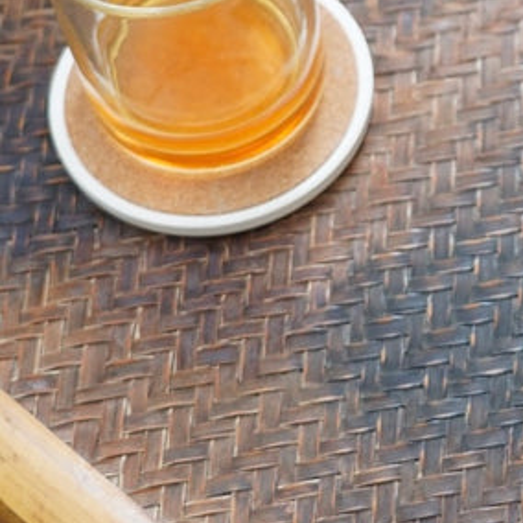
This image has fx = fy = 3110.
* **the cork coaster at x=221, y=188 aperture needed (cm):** 8.8
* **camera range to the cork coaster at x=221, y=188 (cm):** 89.9
